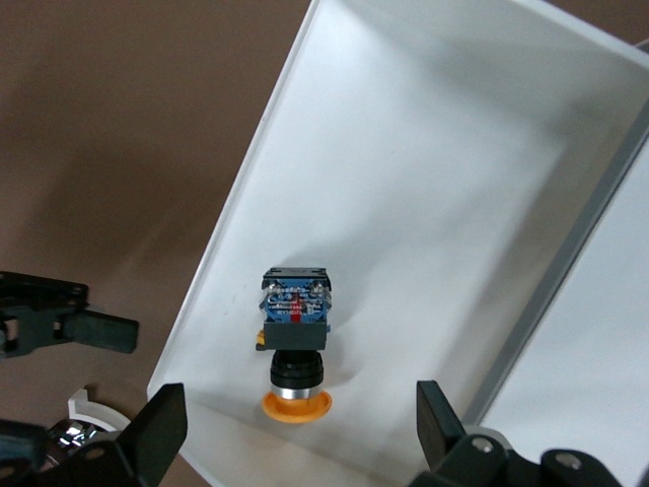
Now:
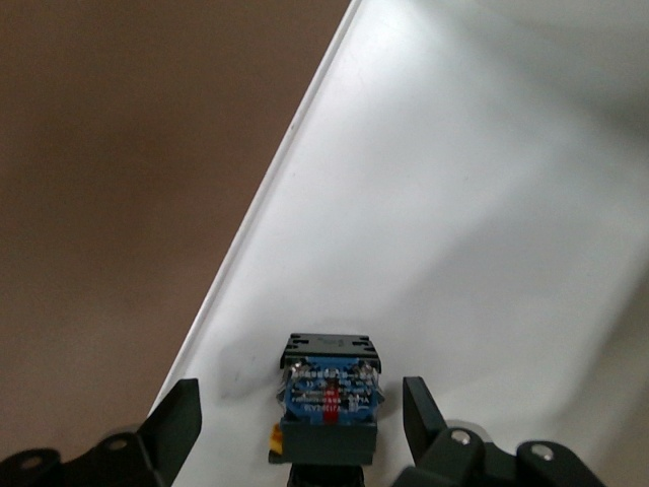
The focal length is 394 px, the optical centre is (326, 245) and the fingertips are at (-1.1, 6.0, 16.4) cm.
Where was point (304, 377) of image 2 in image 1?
[276, 293]
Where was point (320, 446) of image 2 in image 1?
[290, 338]
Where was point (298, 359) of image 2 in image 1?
[272, 281]
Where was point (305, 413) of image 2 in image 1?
[278, 316]
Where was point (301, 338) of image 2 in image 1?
[277, 269]
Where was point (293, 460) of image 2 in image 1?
[273, 347]
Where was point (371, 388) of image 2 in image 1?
[322, 298]
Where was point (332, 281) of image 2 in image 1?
[299, 228]
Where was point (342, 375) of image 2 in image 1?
[302, 291]
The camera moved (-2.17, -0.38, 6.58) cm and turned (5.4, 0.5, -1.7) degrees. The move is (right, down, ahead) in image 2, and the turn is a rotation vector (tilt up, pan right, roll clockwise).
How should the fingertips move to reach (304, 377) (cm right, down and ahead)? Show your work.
Match in image 1: (276, 293)
Lens distortion: small
With the camera's turn undone = (276, 293) rotated by (-5.4, -0.5, 1.7) degrees = (270, 330)
Parallax in y = 330 - 377 = -47 px
Pixels from centre = 330 - 245 = 85 px
Depth = (focal length * move down - pixels from centre * move ahead) / parallax = (394 * (-0.38) - 85 * 6.58) / (-47) = (-149.72 - 559.3) / (-47) = -709.02 / (-47) = 15.1 cm
Right of the camera = (x - centre x) * depth / focal length = (304 - 326) * 15.1 / 394 = -0.8 cm
Down from the camera = (y - centre y) * depth / focal length = (377 - 245) * 15.1 / 394 = 5.1 cm
From the fingertips = (right, down, depth) - fingertips = (-0.8, 5.1, 15.1) - (-1.1, 6.0, 16.4) = (0.3, -0.9, -1.3) cm
Between the fingers? yes
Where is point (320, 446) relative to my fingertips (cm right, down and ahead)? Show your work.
Match in image 1: (290, 338)
Lens distortion: small
With the camera's turn undone = (290, 338) rotated by (-5.4, -0.5, 1.7) degrees = (282, 377)
Parallax in y = 377 - 446 = -69 px
Pixels from centre = 377 - 245 = 132 px
Depth = (focal length * move down - pixels from centre * move ahead) / parallax = (394 * (-0.38) - 132 * 6.58) / (-69) = (-149.72 - 868.56) / (-69) = -1018.28 / (-69) = 14.8 cm
Right of the camera ~ -0.2 cm
Down from the camera ~ 7.7 cm
From the fingertips = (right, down, depth) - fingertips = (-0.2, 7.7, 14.8) - (-1.1, 6.0, 16.4) = (0.9, 1.7, -1.6) cm
Between the fingers? maybe
